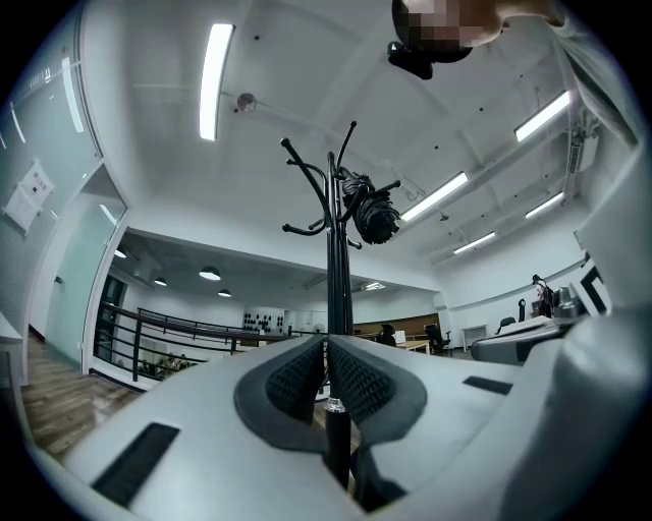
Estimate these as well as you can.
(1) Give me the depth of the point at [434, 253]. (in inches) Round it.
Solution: roughly 182 in
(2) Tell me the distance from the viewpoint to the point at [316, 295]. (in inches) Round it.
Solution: roughly 269 in
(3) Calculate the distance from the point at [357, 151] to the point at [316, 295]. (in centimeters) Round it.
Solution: roughly 582 cm
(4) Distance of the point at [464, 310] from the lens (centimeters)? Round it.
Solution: roughly 413 cm
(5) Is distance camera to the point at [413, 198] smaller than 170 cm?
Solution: nope
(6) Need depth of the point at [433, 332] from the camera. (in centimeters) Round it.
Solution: roughly 407 cm
